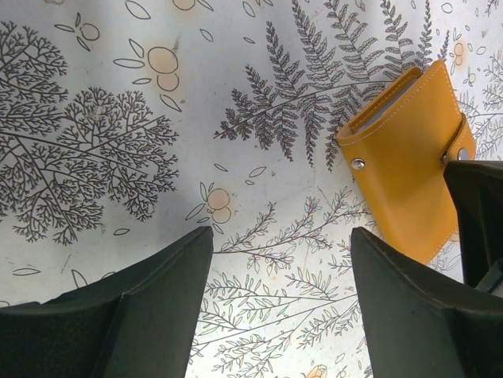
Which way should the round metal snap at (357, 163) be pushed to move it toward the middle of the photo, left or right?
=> left
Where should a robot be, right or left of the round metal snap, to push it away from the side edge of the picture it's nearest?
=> right
